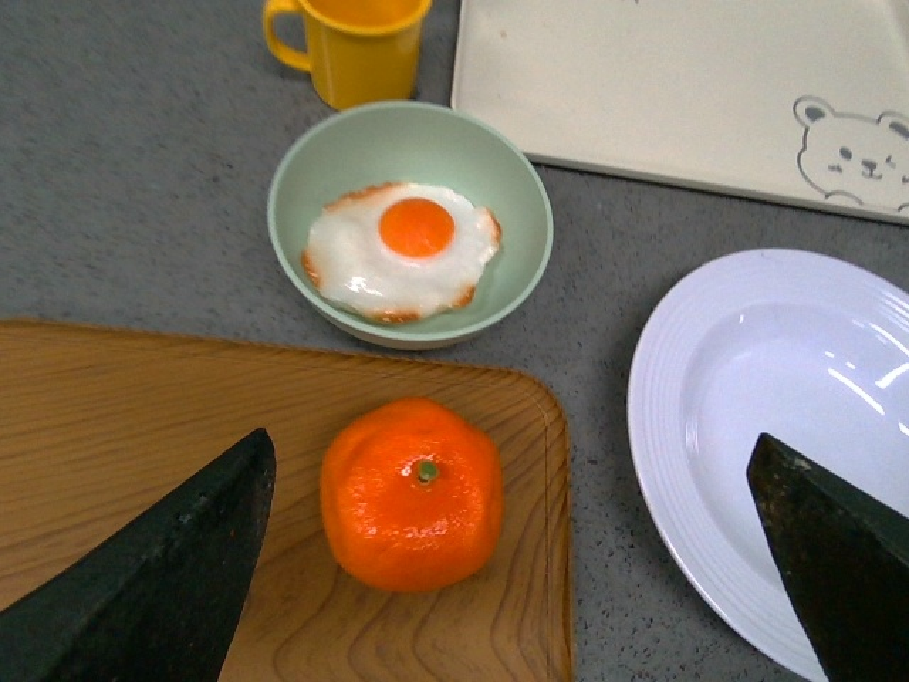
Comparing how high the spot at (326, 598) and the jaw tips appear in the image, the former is lower.
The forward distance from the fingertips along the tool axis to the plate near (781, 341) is 20.2 centimetres.
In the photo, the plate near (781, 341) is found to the right of the gripper.
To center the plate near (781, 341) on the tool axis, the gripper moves 17.8 centimetres right and 9.0 centimetres down.
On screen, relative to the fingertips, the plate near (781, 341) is higher.
